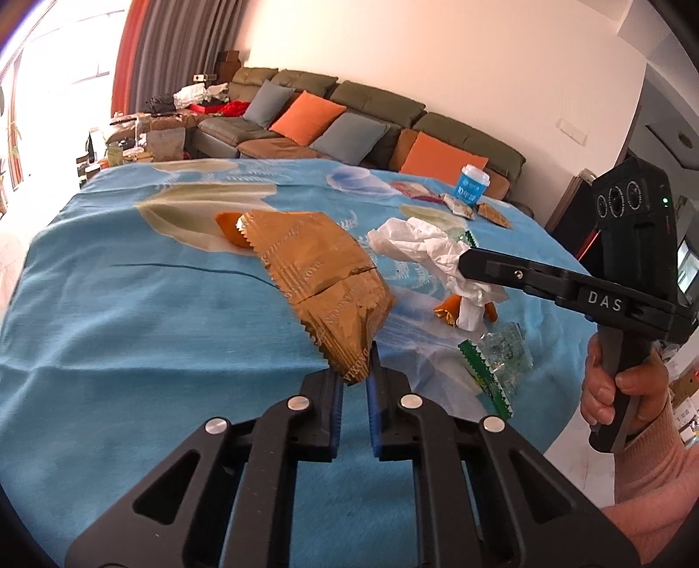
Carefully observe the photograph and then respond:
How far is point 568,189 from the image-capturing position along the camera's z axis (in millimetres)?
1108

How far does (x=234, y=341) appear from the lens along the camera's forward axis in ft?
0.410

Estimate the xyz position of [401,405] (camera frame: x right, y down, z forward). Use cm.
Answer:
(1.4, 3.6, 7.2)

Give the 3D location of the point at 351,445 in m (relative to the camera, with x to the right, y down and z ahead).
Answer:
(0.000, 0.073, 0.105)

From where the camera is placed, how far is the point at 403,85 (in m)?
1.418

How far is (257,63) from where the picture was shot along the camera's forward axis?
2003mm

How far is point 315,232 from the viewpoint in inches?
4.53

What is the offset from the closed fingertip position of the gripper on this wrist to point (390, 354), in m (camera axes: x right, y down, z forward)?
(0.022, 0.007, 0.020)

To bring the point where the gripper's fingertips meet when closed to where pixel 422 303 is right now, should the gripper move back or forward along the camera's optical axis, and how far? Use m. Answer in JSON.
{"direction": "forward", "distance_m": 0.066}

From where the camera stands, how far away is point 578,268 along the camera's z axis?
17.90 inches

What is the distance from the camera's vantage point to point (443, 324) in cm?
18.5

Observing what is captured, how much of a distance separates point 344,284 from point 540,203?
1.657 m

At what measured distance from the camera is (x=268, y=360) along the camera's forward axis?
12.3 cm

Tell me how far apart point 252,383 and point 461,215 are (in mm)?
371

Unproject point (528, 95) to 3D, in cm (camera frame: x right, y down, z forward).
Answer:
(100.6, -106.7, 100.8)

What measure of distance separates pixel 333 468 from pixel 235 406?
50 mm

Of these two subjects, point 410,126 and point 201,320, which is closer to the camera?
point 201,320

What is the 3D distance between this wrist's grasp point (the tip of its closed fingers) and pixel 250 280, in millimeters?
79

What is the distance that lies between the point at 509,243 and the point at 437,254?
28.8cm

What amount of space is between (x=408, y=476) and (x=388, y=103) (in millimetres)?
1789

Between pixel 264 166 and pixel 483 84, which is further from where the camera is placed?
pixel 483 84

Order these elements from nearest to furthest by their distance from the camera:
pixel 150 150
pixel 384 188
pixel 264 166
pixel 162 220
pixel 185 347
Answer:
pixel 185 347
pixel 162 220
pixel 264 166
pixel 384 188
pixel 150 150

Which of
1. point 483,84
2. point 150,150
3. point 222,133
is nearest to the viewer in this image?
point 150,150

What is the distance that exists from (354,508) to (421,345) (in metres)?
0.107

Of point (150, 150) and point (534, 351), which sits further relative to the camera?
point (150, 150)

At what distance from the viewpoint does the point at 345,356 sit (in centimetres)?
9.1

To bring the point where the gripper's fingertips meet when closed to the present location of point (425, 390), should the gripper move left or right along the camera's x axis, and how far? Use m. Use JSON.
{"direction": "right", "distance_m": 0.041}
